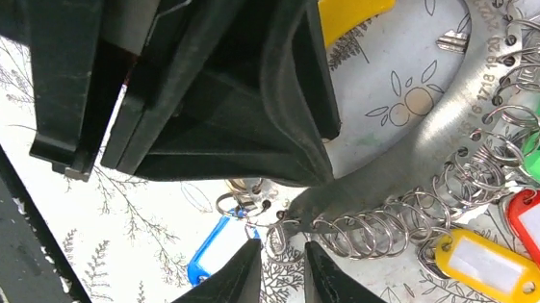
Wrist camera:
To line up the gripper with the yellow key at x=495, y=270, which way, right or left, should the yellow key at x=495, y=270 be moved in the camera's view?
left
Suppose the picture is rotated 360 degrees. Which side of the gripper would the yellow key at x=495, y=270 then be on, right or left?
right
